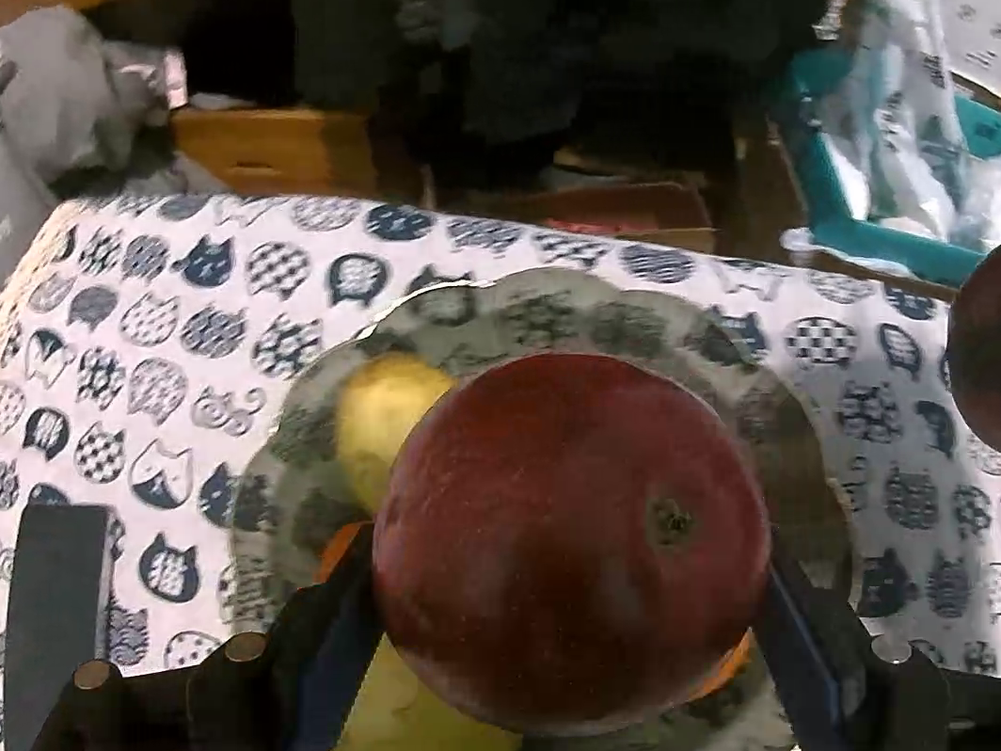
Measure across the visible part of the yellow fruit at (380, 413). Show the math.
True span ≈ 5.4 cm
Edge pixels: (344, 473), (414, 357)
Apparent span = sqrt((414 - 344)^2 + (473 - 357)^2) = 135 px
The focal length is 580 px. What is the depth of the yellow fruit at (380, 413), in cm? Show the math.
Depth = focal length * true span / apparent span = 580 * 5.4 / 135 = 23.2 cm
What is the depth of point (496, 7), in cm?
35.8
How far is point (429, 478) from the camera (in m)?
0.079
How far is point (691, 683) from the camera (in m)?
0.079
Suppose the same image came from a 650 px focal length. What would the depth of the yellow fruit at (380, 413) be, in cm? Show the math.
Depth = focal length * true span / apparent span = 650 * 5.4 / 135 = 26.0 cm
